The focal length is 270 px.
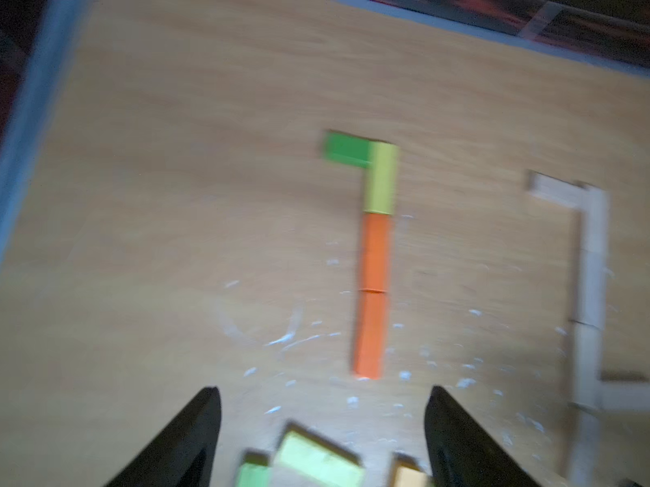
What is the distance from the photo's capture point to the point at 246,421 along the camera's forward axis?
289 millimetres

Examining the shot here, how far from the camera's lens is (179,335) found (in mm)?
293

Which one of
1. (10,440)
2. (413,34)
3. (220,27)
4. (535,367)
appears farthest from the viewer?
(413,34)

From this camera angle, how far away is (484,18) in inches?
16.59

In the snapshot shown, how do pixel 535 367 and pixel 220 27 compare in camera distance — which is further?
pixel 220 27

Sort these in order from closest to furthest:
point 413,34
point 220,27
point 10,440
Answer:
point 10,440, point 220,27, point 413,34

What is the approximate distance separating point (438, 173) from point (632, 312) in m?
0.321

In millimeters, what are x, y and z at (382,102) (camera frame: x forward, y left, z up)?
(388, -80, 185)

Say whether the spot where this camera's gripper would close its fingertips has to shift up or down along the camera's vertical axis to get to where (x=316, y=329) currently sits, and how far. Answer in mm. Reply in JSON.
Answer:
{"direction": "down", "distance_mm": 43}

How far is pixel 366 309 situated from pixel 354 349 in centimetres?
4.7

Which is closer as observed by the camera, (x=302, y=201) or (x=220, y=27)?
(x=302, y=201)

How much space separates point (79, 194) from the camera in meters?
0.303

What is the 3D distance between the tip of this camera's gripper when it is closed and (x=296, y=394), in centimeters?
23.4

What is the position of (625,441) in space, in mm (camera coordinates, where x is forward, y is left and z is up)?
(349, -374, -232)

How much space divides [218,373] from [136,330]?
9.9 cm

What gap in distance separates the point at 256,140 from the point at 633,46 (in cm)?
60.0

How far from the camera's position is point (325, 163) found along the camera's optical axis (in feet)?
1.169

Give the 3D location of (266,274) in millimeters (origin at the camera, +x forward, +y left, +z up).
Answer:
(319, 69, -35)

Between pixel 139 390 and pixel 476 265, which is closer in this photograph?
pixel 139 390

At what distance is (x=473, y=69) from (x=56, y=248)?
0.593 metres

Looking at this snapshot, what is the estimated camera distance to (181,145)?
33.2 cm

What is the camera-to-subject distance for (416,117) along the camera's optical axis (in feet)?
1.284

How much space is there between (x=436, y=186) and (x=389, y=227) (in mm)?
88

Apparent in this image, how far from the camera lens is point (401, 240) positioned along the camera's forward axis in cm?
35.3

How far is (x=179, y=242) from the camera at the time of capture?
0.310 metres

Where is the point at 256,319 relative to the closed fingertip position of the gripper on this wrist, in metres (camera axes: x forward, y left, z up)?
(0.214, 0.076, -0.030)

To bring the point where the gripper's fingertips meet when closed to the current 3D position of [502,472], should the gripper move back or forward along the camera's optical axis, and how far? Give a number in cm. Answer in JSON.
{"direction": "back", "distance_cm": 3.3}
